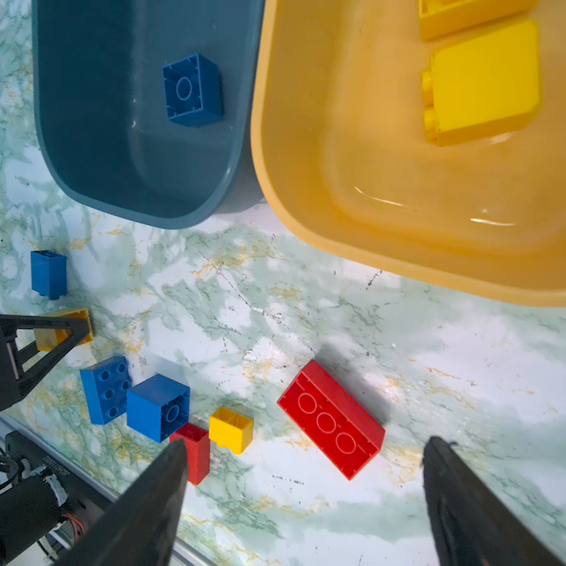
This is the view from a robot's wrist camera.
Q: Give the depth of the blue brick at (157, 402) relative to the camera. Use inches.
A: 9.8 inches.
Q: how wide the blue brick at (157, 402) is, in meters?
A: 0.054 meters.
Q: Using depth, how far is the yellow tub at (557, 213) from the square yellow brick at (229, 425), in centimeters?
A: 23.9 centimeters.
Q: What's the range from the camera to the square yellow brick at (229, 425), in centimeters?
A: 23.9 centimeters.
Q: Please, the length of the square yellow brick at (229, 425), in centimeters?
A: 3.5 centimeters.
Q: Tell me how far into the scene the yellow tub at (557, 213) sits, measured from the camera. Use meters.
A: 0.152 meters.
